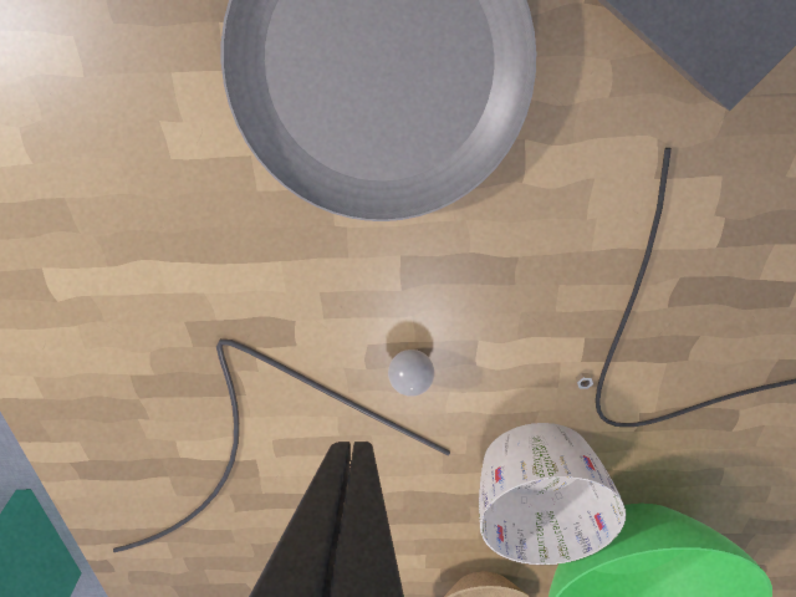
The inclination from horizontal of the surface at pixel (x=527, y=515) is 78 deg.
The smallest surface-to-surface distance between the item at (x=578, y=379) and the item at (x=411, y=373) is 0.131 m.
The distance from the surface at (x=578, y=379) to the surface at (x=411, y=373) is 0.158 m.
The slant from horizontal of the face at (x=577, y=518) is 80 deg.
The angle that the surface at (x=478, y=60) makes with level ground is 0 deg.
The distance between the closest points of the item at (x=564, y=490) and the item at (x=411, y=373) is 0.105 m.
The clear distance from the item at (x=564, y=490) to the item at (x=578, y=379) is 0.050 m.
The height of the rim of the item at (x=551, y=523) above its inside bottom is 0.071 m.
